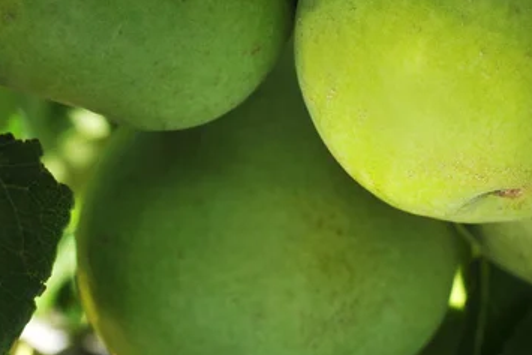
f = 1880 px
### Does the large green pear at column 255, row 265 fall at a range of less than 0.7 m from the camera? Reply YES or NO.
YES

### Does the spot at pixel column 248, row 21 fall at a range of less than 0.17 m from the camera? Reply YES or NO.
NO

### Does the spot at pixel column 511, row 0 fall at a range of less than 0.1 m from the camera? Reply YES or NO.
NO

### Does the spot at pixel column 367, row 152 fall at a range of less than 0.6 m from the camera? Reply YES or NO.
YES

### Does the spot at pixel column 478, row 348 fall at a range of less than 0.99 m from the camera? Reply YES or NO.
YES

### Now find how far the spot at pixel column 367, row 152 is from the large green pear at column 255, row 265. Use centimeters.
5.6 cm

